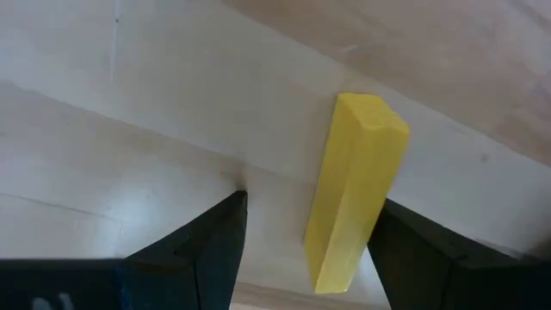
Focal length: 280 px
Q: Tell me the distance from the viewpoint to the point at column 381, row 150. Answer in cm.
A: 7.5 cm.
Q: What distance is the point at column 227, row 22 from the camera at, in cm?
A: 7.7 cm.
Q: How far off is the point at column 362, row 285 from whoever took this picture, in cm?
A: 15.2 cm.
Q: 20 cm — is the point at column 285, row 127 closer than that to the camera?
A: Yes.
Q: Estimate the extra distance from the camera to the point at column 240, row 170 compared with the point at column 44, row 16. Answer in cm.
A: 3.2 cm.
